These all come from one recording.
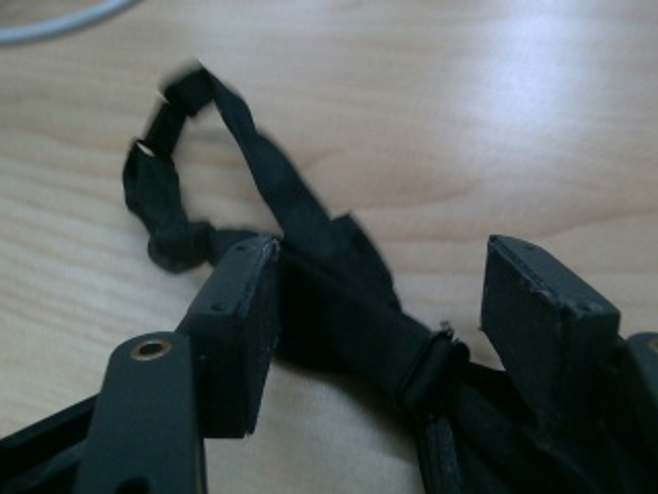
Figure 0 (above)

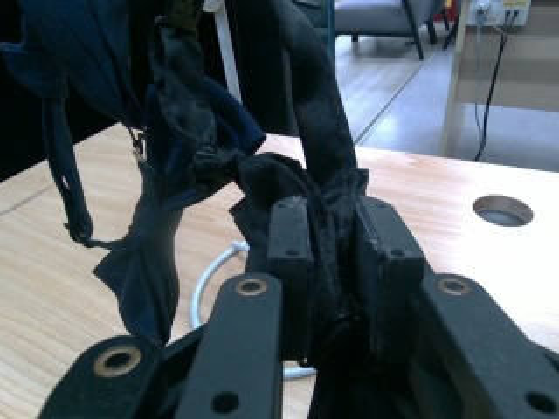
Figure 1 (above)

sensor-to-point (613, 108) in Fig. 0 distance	16 centimetres
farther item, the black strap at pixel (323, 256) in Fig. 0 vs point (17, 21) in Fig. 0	point (17, 21) in Fig. 0
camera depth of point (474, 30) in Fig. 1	117 centimetres
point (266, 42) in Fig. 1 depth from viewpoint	135 centimetres
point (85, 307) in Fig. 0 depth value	13 centimetres
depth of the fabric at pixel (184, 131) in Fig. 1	12 centimetres
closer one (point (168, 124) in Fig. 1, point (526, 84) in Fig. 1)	point (168, 124) in Fig. 1
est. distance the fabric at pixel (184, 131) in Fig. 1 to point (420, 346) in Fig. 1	9 centimetres
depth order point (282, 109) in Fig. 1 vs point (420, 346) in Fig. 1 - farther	point (282, 109) in Fig. 1
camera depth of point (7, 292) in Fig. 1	32 centimetres
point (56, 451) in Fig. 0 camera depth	6 centimetres
